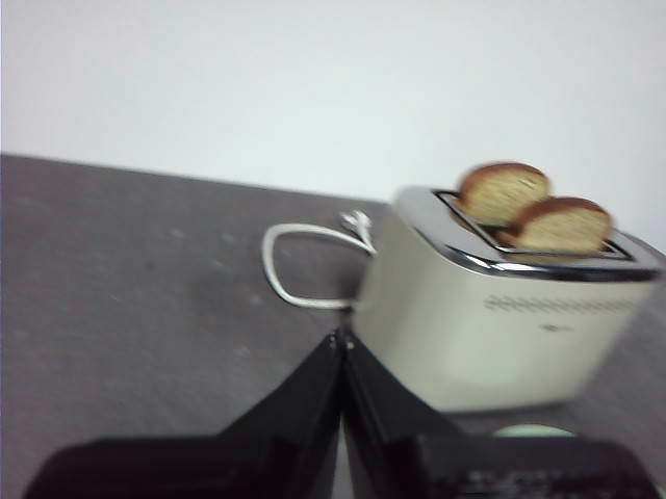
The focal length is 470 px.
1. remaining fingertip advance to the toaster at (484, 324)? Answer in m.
0.219
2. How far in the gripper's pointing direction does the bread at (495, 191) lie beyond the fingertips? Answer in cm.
31.9
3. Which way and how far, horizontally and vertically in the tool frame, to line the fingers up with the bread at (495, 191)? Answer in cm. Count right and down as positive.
(14.5, 3.2)
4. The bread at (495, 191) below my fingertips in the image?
no
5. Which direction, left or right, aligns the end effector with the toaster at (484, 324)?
right
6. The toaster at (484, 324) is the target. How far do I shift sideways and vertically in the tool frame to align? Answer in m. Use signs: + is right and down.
(0.115, 0.117)
